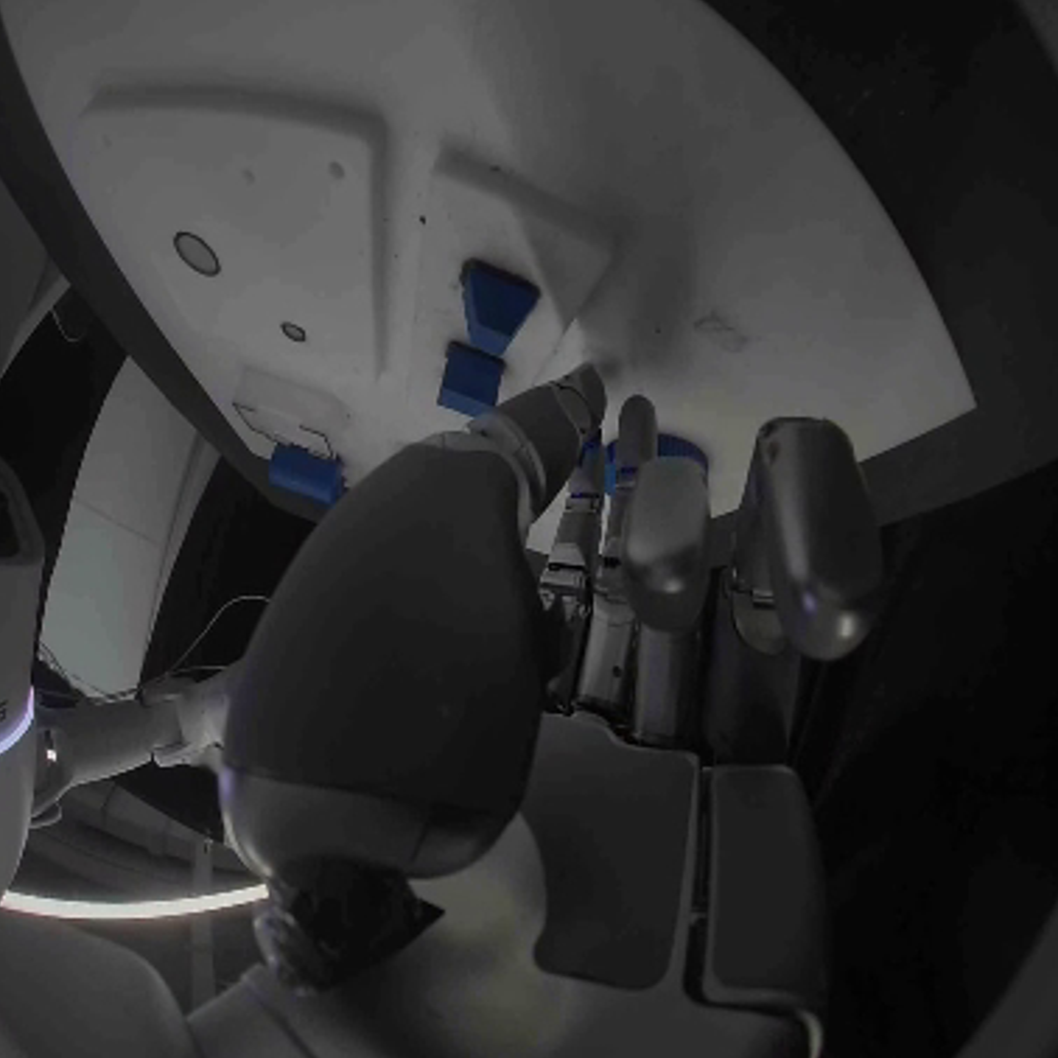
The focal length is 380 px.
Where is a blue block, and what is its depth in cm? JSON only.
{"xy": [494, 303], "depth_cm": 10.6}
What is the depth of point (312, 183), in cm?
9.0
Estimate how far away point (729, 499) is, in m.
0.21
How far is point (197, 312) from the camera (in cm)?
15.3
